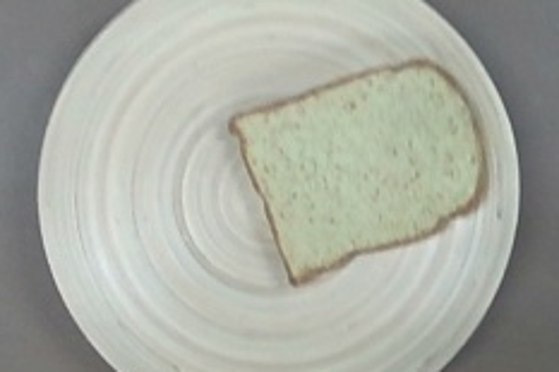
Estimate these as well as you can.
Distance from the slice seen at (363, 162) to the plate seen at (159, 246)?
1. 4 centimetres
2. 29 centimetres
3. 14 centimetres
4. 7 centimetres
3.

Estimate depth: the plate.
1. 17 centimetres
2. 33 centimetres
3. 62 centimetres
3.

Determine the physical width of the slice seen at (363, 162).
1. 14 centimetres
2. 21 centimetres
1.

